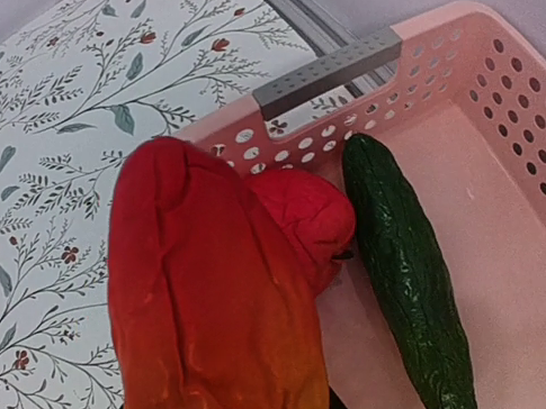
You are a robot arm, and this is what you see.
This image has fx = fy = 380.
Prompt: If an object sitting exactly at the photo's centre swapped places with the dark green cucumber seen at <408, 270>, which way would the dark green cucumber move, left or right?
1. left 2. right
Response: 1

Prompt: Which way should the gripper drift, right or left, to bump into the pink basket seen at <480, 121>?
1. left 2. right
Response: 2

